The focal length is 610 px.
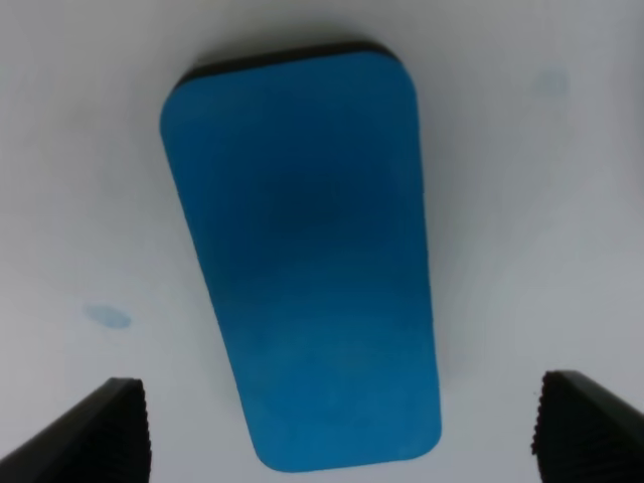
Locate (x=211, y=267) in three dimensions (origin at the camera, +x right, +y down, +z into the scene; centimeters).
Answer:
(-2.5, 0.5, 13.2)

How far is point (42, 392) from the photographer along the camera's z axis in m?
0.159

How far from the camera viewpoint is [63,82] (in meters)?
0.123

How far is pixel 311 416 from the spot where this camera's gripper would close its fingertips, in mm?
32

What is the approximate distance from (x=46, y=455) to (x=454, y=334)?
10.6cm

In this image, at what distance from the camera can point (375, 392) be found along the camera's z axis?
5.91 inches

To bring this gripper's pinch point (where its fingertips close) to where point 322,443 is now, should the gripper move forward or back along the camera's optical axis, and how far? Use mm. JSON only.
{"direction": "forward", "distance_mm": 33}

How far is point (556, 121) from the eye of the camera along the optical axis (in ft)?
0.451

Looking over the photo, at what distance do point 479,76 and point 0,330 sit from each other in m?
0.126

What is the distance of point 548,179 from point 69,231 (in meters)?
0.110

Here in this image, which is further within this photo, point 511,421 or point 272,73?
point 511,421

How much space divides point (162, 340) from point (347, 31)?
0.281ft

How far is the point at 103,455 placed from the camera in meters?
0.100

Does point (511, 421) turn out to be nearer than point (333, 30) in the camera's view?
No

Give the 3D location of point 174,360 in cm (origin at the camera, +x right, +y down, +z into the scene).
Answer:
(-3.9, 3.0, 15.6)

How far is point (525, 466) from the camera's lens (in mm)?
191

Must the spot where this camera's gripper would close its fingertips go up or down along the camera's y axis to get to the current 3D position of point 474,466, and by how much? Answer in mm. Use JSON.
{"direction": "down", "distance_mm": 37}

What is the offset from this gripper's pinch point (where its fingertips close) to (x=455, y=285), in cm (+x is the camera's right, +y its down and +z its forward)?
(2.9, -2.0, 3.3)

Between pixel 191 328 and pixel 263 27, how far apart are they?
0.074 m

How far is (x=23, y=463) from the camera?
87 mm

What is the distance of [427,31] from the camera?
12.4 cm

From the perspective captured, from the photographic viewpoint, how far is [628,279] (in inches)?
6.27

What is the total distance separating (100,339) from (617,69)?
135 millimetres

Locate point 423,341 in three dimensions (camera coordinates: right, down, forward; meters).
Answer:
(0.022, 0.023, 0.143)
